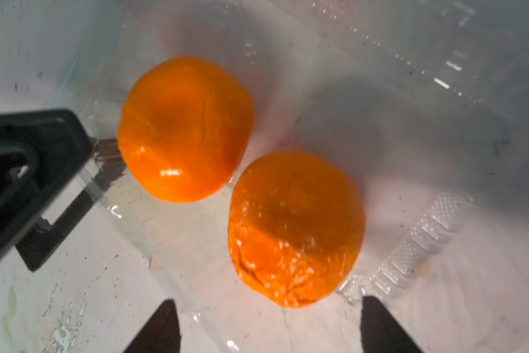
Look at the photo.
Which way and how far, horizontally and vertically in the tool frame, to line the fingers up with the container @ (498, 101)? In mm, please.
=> It's 88 millimeters right and 46 millimeters up.
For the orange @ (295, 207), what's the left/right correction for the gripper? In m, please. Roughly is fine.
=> Approximately 0.01 meters right.
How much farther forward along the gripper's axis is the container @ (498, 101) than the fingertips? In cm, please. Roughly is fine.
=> Approx. 5 centimeters.
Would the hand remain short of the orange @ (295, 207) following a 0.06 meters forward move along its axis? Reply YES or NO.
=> NO.
